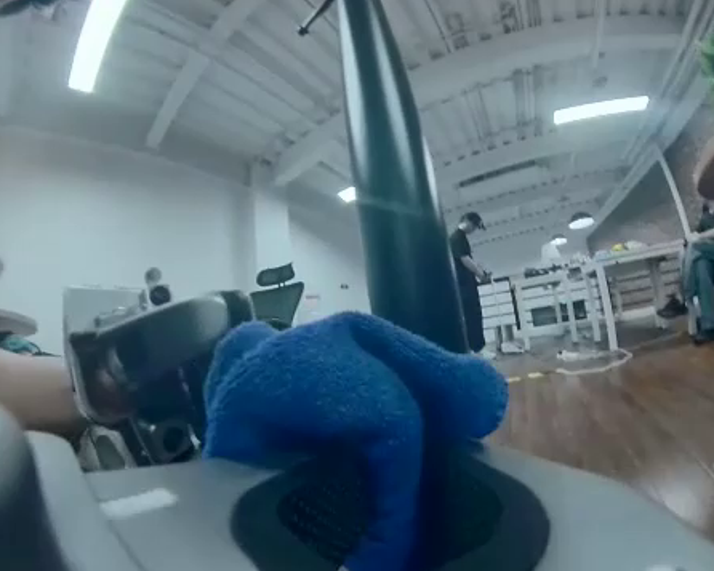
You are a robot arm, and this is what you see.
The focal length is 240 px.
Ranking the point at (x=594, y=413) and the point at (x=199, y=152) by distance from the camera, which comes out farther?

point at (x=199, y=152)

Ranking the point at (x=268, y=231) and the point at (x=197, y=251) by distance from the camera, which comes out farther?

point at (x=268, y=231)

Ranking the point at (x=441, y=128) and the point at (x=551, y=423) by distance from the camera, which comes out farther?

point at (x=441, y=128)

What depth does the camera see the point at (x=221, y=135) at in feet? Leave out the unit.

8.5

